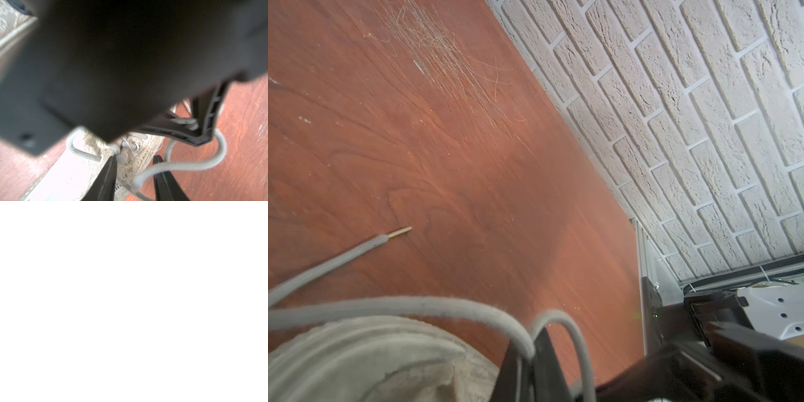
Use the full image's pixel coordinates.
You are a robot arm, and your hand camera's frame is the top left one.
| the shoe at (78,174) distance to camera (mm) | 114 |
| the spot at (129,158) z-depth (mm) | 117 |
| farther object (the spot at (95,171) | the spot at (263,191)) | spot at (263,191) |
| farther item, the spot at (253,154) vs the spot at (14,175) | spot at (253,154) |
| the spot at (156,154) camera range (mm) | 159 |
